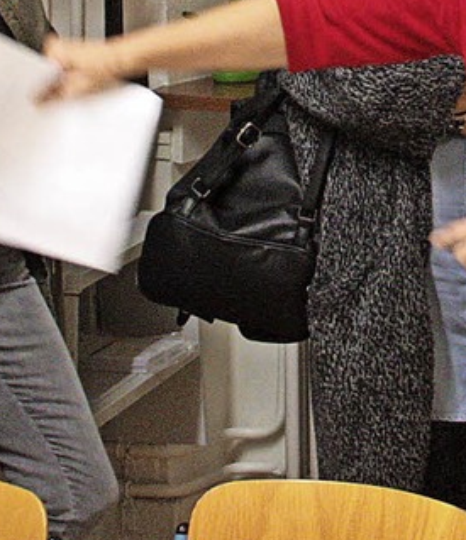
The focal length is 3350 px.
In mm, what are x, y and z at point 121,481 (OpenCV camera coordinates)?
(-227, 429, 6817)

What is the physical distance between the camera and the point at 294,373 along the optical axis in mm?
6791

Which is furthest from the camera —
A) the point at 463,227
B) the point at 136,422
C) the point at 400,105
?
the point at 136,422

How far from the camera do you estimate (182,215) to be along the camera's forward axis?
5.09m

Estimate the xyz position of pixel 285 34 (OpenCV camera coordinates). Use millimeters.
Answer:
(60, -270, 3837)

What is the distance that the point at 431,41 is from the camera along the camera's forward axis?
387 cm

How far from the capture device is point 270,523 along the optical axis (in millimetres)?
3807

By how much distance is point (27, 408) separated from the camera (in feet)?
16.9

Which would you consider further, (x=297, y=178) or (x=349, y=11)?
(x=297, y=178)

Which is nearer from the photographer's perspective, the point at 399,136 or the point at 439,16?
the point at 439,16

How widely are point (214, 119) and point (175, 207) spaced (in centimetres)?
168

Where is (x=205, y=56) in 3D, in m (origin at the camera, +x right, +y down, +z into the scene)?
(-0.03, -0.24, 3.83)

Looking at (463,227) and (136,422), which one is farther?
(136,422)

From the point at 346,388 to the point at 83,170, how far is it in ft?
3.98

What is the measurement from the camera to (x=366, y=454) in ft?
16.0

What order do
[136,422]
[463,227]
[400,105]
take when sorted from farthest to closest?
1. [136,422]
2. [400,105]
3. [463,227]

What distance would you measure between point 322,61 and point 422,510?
535 millimetres

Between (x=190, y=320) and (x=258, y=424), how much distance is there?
1.05 ft

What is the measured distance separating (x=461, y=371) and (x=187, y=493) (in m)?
1.98

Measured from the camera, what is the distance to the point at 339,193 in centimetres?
482

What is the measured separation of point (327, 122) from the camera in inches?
189

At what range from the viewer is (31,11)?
5057mm

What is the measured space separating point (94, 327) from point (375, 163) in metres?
2.13
